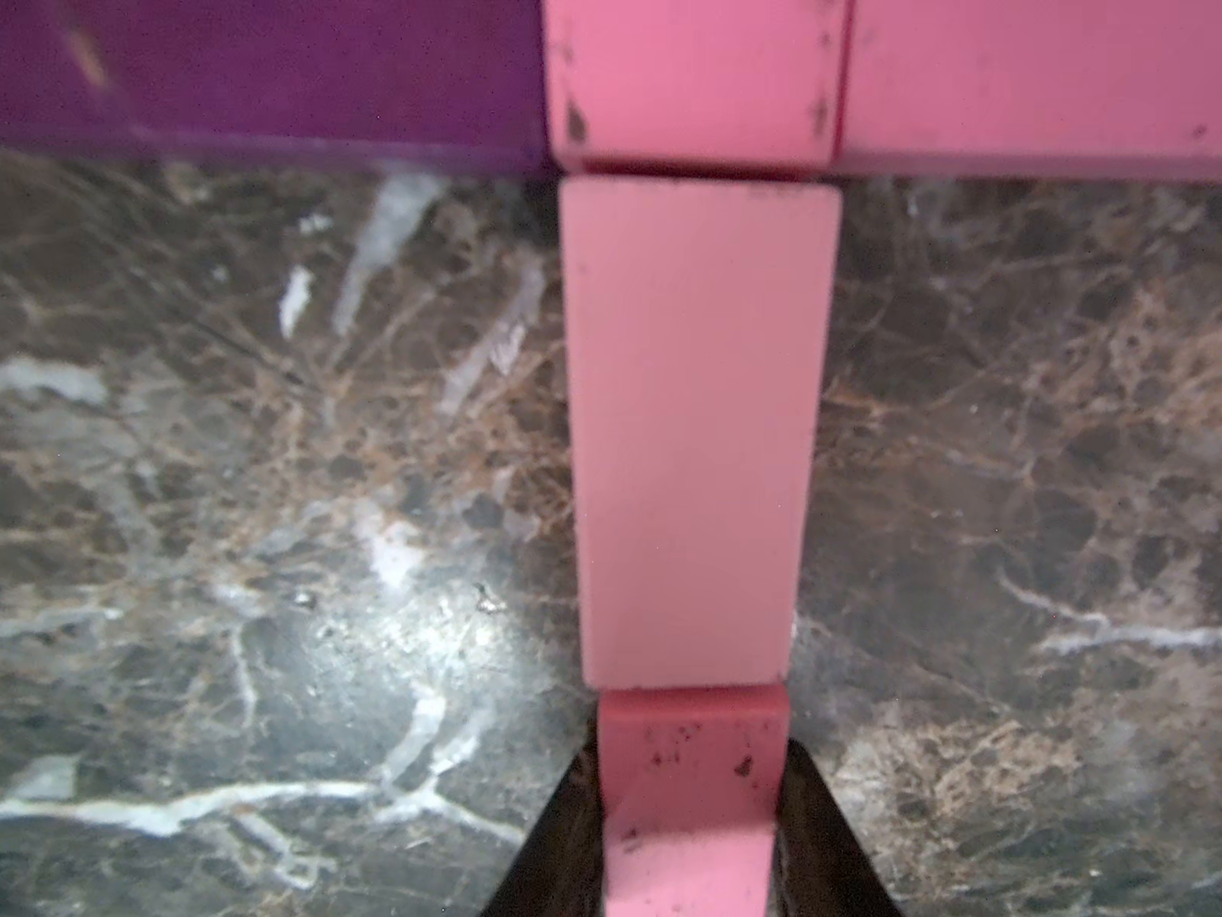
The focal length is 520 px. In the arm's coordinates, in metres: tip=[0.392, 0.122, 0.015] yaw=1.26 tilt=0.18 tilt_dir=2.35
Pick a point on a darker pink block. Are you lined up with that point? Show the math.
Darker pink block: at (688, 833)
Going straight down, the gripper lands at: (688, 764)
Gap right in the image ≈ -0.001 m
Gap up in the image ≈ 0.000 m
Image right, in the arm's axes = (cos(yaw), sin(yaw)) = (cos(1.26), sin(1.26)) = (0.306, 0.952)
Image up, in the arm's axes = (-sin(yaw), cos(yaw)) = (-0.952, 0.306)
Move = gap right × image right + gap up × image up = -0.001 × (0.306, 0.952) + 0.000 × (-0.952, 0.306) = (0.000, -0.001) m
Goal = tip + move = (0.392, 0.122) + (0.000, -0.001) = (0.392, 0.121) m
Length of the move = √(0.000² + (-0.001)²) = 0.001 m
Lined up (within 0.02 m)? 0.001 < 0.02, so yes
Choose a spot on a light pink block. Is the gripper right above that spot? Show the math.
Light pink block: at (691, 428)
Going straight down, the gripper lands at: (688, 764)
Gap right in the image ≈ -0.001 m
Gap up in the image ≈ 0.063 m
Image right, in the arm's axes = (cos(yaw), sin(yaw)) = (cos(1.26), sin(1.26)) = (0.306, 0.952)
Image up, in the arm's axes = (-sin(yaw), cos(yaw)) = (-0.952, 0.306)
Move = gap right × image right + gap up × image up = -0.001 × (0.306, 0.952) + 0.063 × (-0.952, 0.306) = (-0.060, 0.018) m
Goal = tip + move = (0.392, 0.122) + (-0.060, 0.018) = (0.332, 0.140) m
Length of the move = √((-0.060)² + 0.018²) = 0.063 m
Lined up (within 0.02 m)? 0.063 ≥ 0.02, so no
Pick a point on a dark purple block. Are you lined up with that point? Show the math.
Dark purple block: at (261, 72)
Going straight down, the gripper lands at: (688, 764)
Gap right in the image ≈ -0.042 m
Gap up in the image ≈ 0.095 m
Image right, in the arm's axes = (cos(yaw), sin(yaw)) = (cos(1.26), sin(1.26)) = (0.306, 0.952)
Image up, in the arm's axes = (-sin(yaw), cos(yaw)) = (-0.952, 0.306)
Move = gap right × image right + gap up × image up = -0.042 × (0.306, 0.952) + 0.095 × (-0.952, 0.306) = (-0.103, -0.011) m
Goal = tip + move = (0.392, 0.122) + (-0.103, -0.011) = (0.289, 0.111) m
Length of the move = √((-0.103)² + (-0.011)²) = 0.104 m
Lined up (within 0.02 m)? 0.104 ≥ 0.02, so no
